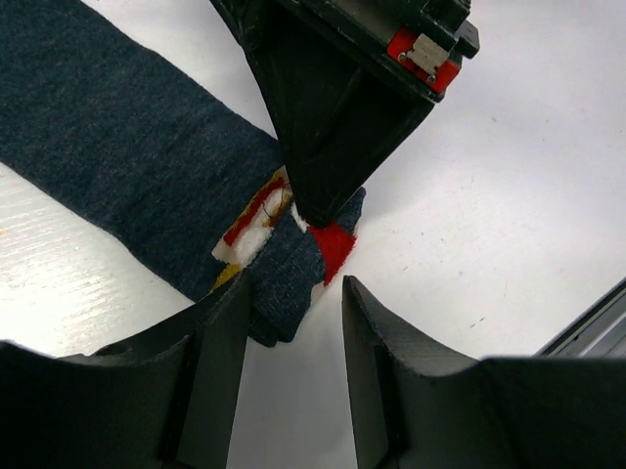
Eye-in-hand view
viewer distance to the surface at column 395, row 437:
2.5 in
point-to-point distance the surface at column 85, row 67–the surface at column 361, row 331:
6.7 in
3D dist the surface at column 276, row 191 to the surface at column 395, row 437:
5.2 in
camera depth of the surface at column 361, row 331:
3.7 in
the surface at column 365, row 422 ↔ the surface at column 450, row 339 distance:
5.1 in
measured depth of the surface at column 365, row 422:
3.4 in
